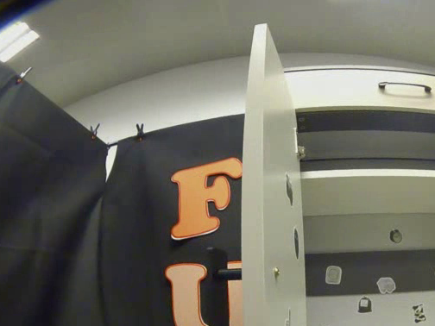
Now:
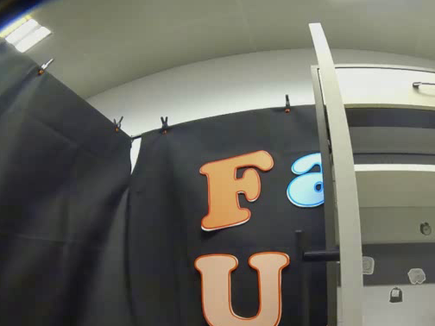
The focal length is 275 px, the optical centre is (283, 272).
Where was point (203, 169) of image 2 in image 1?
[174, 177]
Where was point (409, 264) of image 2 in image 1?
[378, 273]
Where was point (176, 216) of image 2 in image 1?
[148, 225]
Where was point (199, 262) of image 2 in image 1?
[169, 271]
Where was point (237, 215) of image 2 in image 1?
[207, 223]
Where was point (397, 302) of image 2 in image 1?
[366, 312]
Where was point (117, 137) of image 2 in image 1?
[93, 145]
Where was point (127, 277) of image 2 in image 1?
[99, 285]
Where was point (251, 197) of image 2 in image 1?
[221, 205]
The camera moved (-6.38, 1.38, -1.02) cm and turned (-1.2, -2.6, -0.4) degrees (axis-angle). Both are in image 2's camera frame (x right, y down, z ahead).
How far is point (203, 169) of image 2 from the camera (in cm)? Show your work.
In image 1: (174, 177)
Lens distortion: too large to triangulate
Depth ≈ 99.2 cm
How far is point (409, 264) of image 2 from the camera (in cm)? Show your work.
In image 1: (378, 273)
Lens distortion: too large to triangulate
Depth ≈ 73.8 cm
